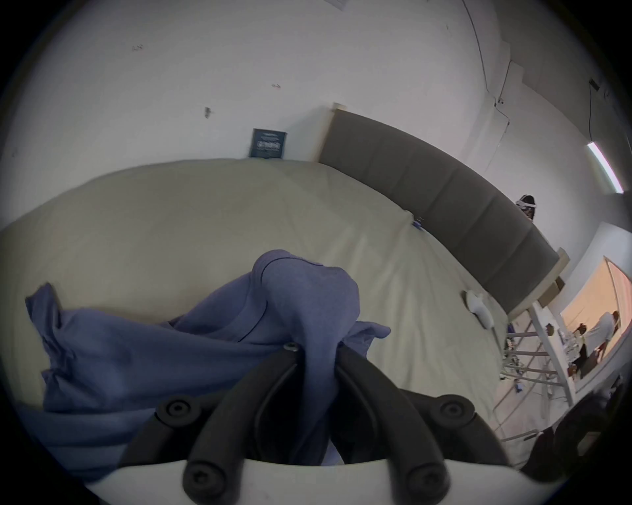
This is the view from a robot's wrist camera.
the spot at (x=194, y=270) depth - 9.1 inches.
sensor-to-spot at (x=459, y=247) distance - 19.5 inches.
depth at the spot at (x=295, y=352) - 3.3 inches.
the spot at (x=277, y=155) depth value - 32.8 inches.
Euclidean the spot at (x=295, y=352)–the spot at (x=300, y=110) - 38.6 inches.
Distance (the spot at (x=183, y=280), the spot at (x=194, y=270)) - 0.9 inches.
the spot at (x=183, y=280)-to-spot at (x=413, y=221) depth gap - 13.6 inches.
